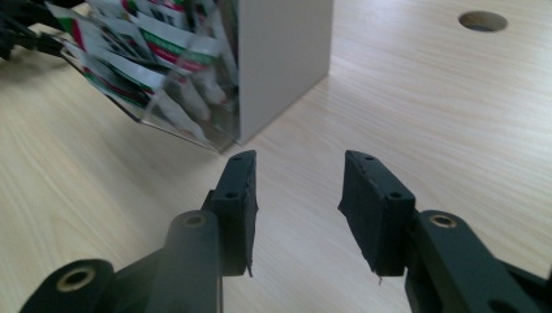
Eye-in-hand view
- distance from camera to the spot at pixel <214, 140>: 234 millimeters
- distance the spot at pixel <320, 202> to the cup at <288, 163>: Not visible
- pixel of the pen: Not in frame
